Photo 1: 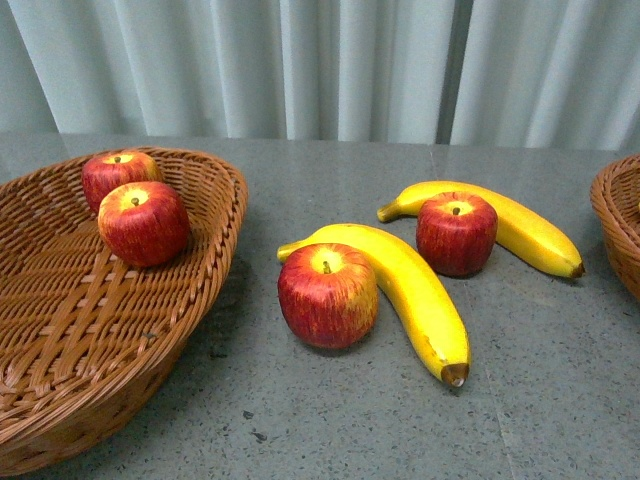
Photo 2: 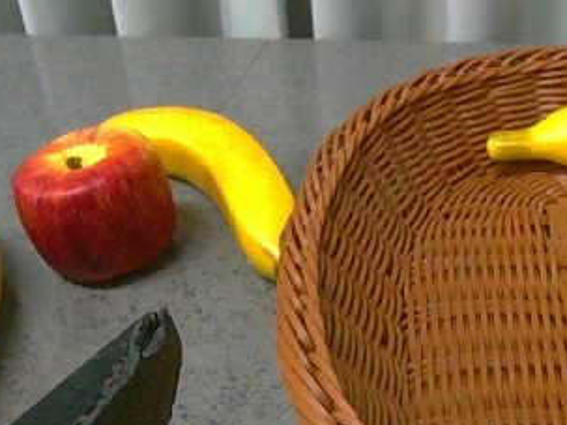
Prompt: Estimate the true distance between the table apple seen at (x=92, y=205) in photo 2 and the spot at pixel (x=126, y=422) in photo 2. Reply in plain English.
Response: Taking depth into account, the table apple seen at (x=92, y=205) in photo 2 and the spot at pixel (x=126, y=422) in photo 2 are 0.26 m apart.

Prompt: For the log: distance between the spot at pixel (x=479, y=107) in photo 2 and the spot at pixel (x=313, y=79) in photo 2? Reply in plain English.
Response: Measured point to point, the spot at pixel (x=479, y=107) in photo 2 and the spot at pixel (x=313, y=79) in photo 2 are 0.19 m apart.

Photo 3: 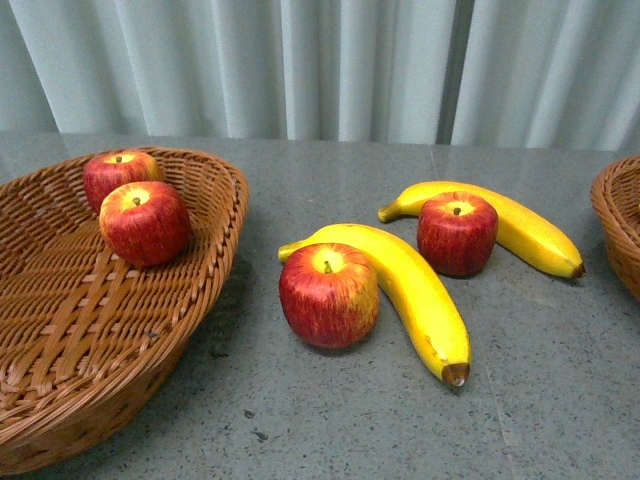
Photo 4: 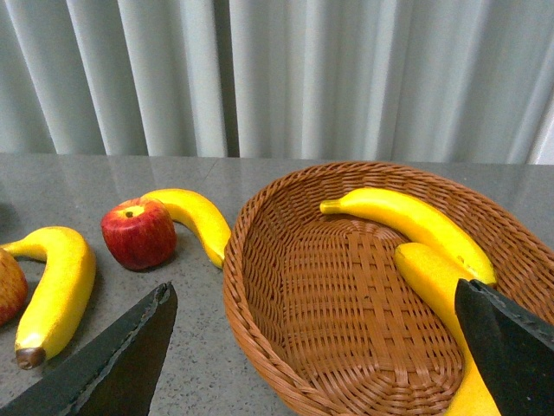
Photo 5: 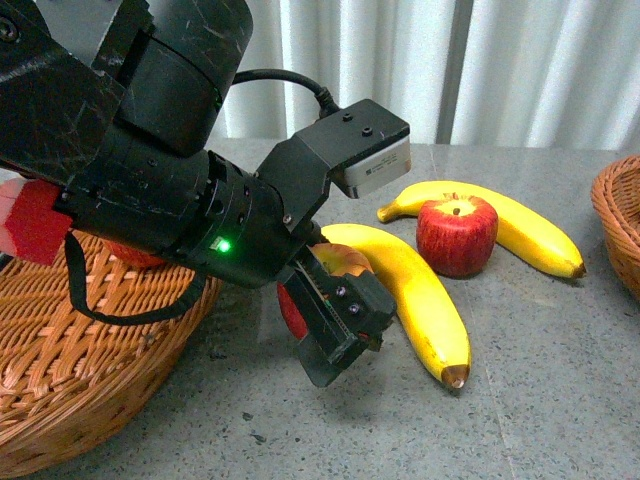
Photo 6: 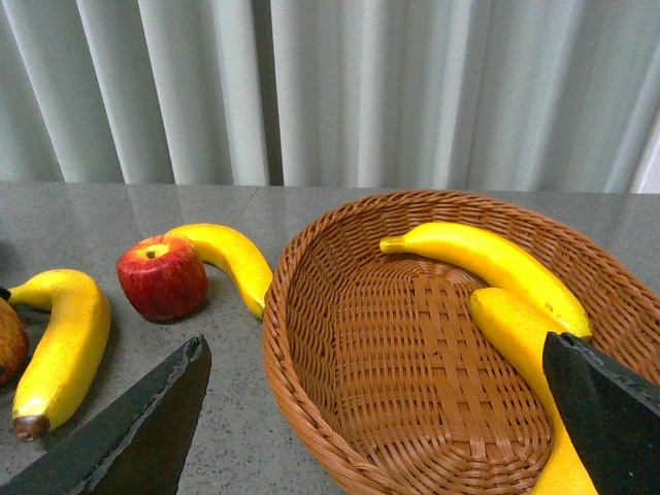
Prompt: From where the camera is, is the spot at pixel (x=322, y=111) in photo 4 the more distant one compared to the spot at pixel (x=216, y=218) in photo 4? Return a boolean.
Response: True

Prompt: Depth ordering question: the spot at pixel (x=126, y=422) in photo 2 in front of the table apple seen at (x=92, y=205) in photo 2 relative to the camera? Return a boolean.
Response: True

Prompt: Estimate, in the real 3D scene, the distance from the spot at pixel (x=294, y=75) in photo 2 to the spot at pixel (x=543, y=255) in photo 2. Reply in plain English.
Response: The spot at pixel (x=294, y=75) in photo 2 and the spot at pixel (x=543, y=255) in photo 2 are 0.28 m apart.

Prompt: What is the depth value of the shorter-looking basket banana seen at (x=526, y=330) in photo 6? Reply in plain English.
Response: The camera sees the shorter-looking basket banana seen at (x=526, y=330) in photo 6 at a depth of 0.27 m.

